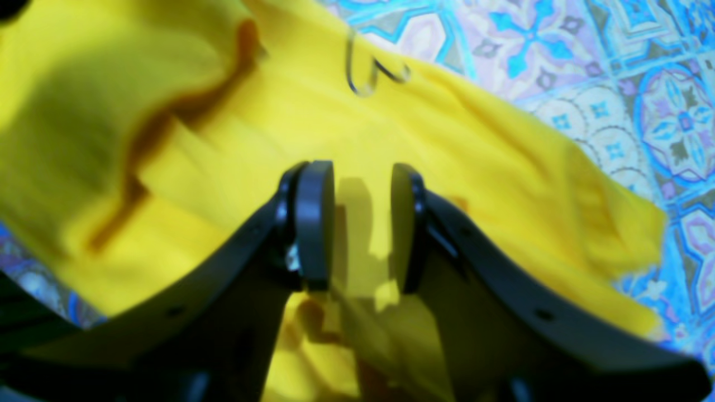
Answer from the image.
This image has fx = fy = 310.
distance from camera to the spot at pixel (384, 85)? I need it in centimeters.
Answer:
I'd say 16.4 cm.
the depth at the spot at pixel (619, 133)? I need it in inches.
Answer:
I'd estimate 7.7 in.
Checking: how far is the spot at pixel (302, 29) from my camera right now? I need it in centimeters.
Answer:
It's roughly 16.3 cm from the lens.
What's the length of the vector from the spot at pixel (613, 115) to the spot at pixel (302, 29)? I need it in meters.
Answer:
I get 0.201 m.
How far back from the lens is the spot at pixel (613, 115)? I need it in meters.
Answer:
The camera is 0.196 m from the spot at pixel (613, 115).
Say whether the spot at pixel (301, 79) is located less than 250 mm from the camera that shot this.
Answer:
Yep.
